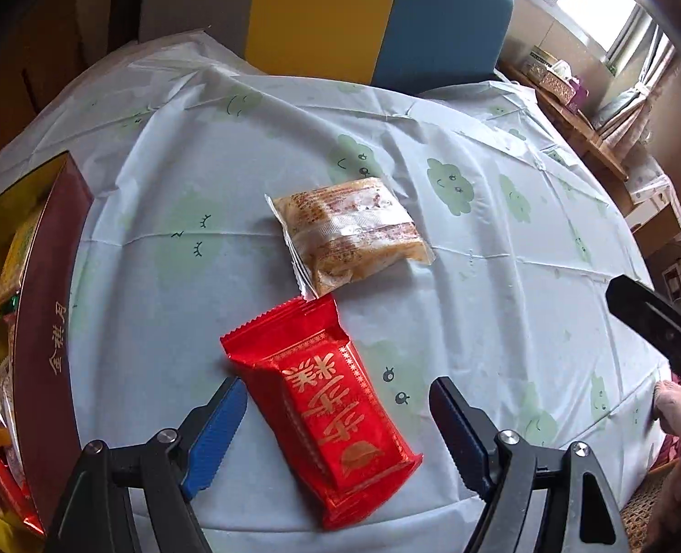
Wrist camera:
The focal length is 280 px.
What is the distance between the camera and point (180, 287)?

Approx. 13.9 centimetres

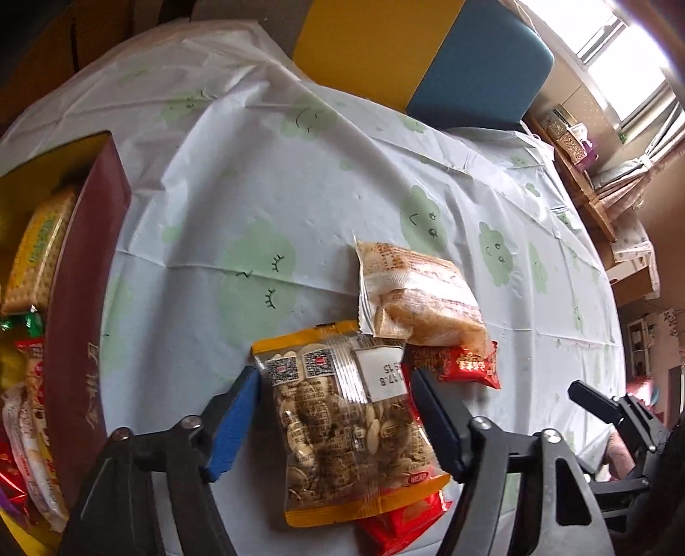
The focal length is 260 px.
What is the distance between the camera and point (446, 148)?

Approx. 25.4 centimetres

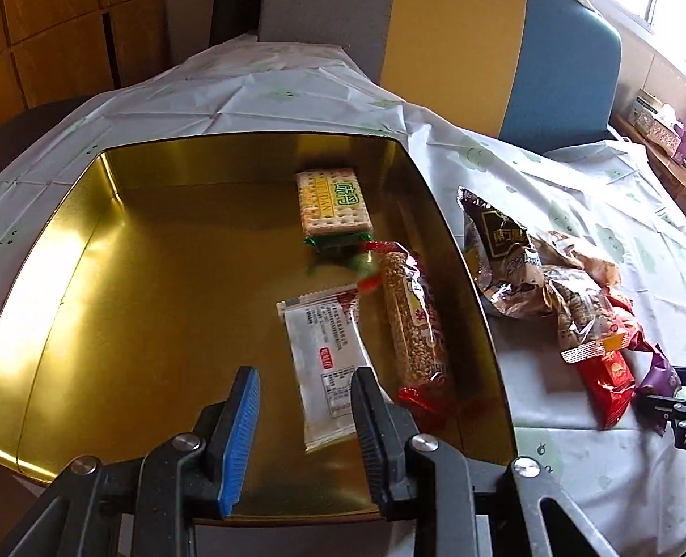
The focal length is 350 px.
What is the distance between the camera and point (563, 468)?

Approx. 16.6 centimetres

